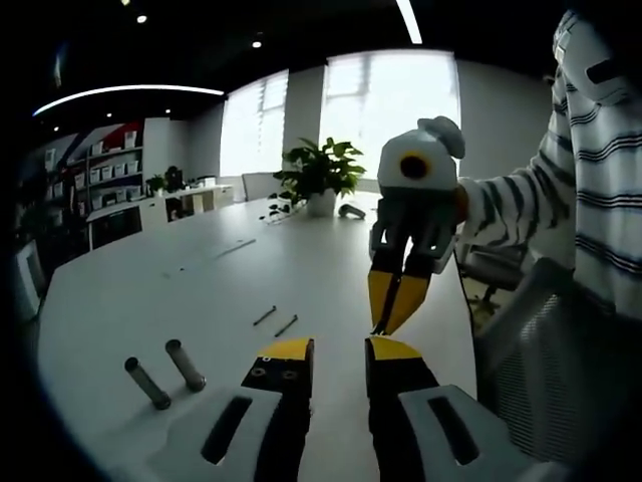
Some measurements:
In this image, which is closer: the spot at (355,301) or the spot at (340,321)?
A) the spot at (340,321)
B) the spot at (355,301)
A

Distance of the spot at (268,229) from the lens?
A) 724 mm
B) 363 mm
A

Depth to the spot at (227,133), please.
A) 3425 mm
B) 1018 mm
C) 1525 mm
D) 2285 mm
A

